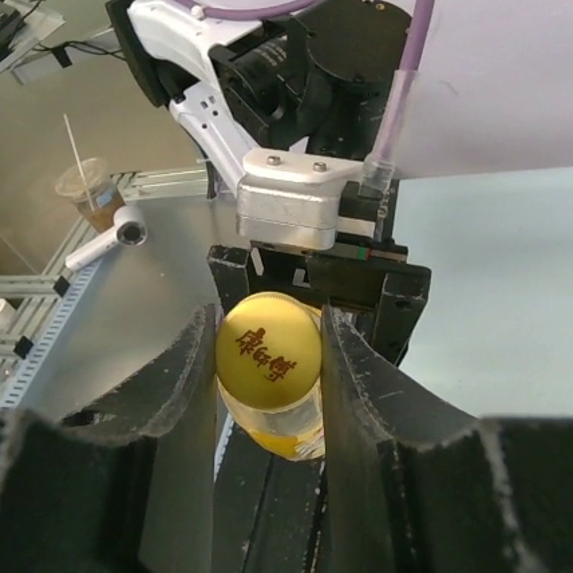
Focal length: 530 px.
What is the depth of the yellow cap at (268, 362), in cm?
13.2
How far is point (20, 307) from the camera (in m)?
0.900
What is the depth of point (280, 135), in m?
0.298
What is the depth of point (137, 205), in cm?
101.4
